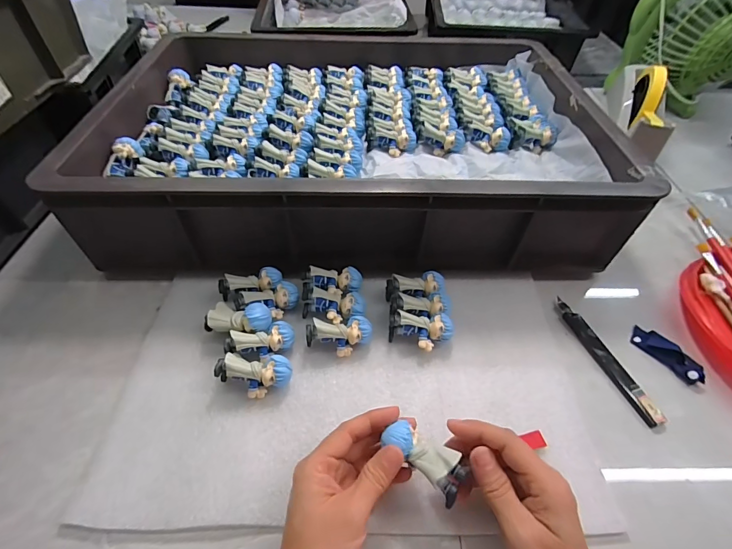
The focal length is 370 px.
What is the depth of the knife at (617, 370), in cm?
36.6
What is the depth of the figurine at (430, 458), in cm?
25.7
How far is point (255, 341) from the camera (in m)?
0.34
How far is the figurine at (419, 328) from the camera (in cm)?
36.2
